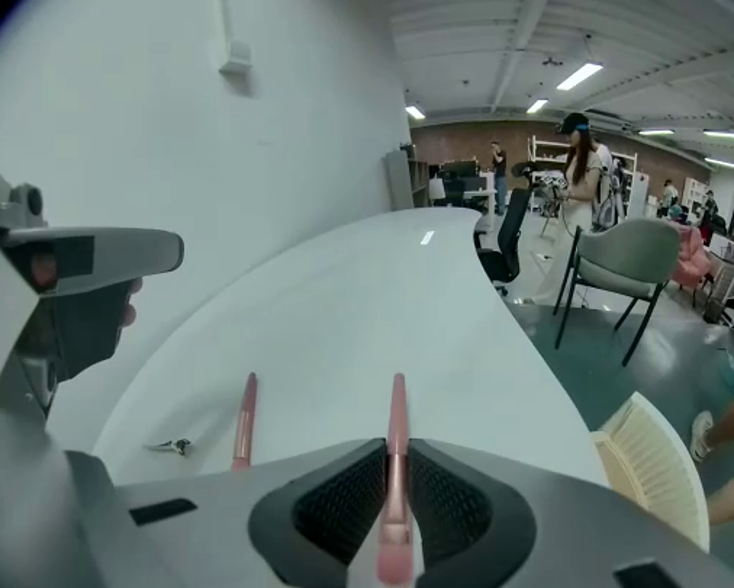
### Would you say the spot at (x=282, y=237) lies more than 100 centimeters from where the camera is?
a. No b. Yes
a

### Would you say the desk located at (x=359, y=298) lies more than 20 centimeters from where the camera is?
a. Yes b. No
a

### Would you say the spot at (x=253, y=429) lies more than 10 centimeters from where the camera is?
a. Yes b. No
a

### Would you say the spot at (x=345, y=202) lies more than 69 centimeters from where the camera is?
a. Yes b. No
a

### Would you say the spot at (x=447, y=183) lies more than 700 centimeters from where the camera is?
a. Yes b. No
b

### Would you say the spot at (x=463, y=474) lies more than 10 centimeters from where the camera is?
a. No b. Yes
a

